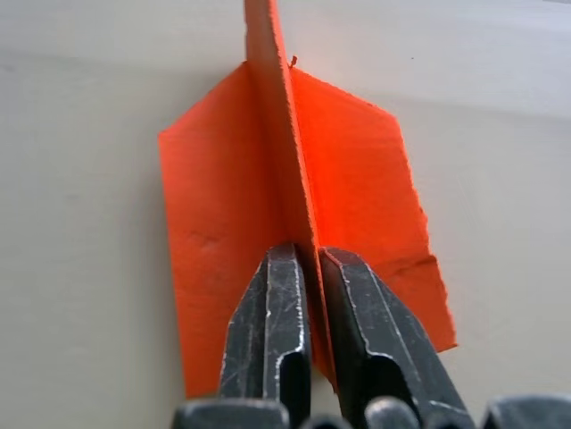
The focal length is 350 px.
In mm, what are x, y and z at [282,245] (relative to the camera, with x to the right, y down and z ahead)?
(-1, 9, 93)

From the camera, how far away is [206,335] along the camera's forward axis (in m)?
0.100

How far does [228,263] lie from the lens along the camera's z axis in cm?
10.5

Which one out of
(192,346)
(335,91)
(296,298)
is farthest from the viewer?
(335,91)

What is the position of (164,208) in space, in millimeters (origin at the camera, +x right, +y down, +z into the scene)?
(-43, -1, 125)

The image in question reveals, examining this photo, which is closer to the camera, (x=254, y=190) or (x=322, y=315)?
(x=322, y=315)

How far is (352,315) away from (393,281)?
0.156 feet

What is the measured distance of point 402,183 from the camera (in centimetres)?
11.9

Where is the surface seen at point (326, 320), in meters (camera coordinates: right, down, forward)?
(0.009, 0.024, 0.075)

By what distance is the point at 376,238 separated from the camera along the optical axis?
113 millimetres

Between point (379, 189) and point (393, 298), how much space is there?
5.3 cm

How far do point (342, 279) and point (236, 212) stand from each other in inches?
1.84

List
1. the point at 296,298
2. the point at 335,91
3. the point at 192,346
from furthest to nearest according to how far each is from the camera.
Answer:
1. the point at 335,91
2. the point at 192,346
3. the point at 296,298

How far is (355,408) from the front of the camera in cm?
6.4

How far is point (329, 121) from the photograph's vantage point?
0.122m

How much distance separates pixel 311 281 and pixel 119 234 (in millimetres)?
72

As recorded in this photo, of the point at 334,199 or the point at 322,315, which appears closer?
the point at 322,315

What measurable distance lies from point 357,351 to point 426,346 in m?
0.012

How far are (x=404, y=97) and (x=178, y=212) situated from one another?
108 millimetres

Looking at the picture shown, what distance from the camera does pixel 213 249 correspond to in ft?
0.346

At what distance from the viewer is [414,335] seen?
63mm

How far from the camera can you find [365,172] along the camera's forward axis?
0.118 meters
